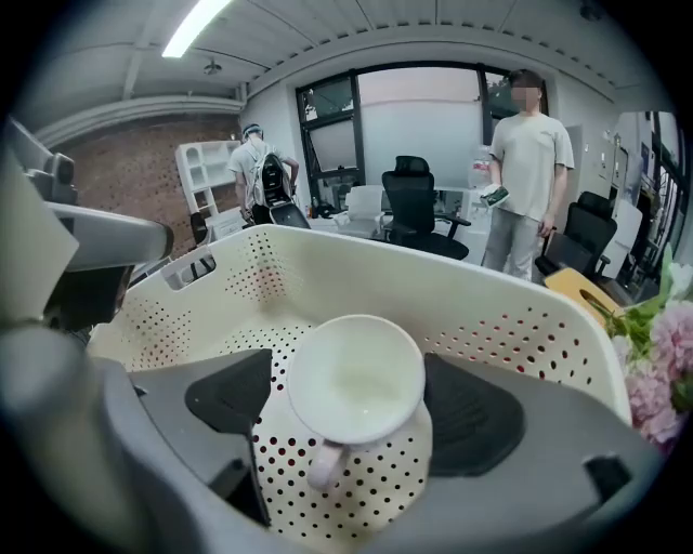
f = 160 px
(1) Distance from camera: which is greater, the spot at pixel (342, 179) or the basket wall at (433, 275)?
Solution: I think the spot at pixel (342, 179).
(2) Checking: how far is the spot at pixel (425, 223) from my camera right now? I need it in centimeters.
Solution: I'd estimate 134.6 cm.
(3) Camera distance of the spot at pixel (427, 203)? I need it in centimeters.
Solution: 128.3 cm, roughly.
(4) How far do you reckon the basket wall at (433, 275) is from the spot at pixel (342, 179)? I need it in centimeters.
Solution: Around 275.5 cm, point to point.
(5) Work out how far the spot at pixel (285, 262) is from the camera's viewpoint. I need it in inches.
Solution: The depth is 8.6 in.
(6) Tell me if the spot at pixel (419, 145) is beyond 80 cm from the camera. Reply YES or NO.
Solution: YES
